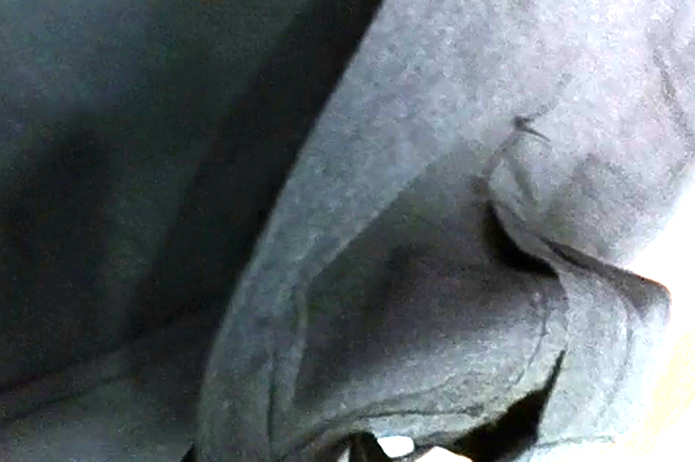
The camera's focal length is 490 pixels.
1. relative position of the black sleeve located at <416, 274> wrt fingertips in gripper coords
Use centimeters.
3.1 centimeters to the right / 2.3 centimeters up / 3.5 centimeters forward
